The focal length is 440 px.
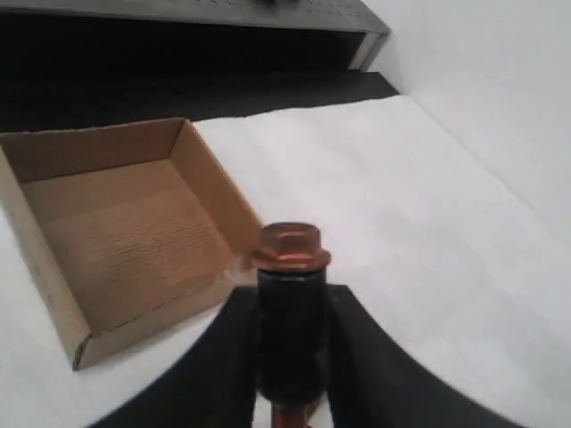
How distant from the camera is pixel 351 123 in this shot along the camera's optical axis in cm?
61.9

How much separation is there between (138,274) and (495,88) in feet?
1.64

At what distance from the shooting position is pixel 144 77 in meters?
0.50

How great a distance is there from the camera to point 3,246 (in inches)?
11.66

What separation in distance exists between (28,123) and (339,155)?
1.099 feet

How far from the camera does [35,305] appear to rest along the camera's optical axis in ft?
0.92

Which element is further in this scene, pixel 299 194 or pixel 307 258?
pixel 299 194

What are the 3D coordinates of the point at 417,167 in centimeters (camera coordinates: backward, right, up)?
(-61.2, 18.2, 3.9)

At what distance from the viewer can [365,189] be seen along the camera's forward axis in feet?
1.73

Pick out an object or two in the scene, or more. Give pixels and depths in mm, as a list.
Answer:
- copper hex-head bolt (291, 246): 105 mm
- black tubular sleeve (291, 330): 103 mm

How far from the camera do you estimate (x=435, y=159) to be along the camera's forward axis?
63.8 centimetres

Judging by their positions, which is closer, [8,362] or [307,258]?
[307,258]

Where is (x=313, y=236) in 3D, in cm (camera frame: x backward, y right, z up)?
(-10.7, 0.7, -1.0)

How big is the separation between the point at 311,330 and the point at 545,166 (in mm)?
555

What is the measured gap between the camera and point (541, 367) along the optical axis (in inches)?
17.47

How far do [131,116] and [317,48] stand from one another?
0.32 m

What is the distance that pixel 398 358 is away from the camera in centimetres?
8.0

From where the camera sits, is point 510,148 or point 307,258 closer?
point 307,258
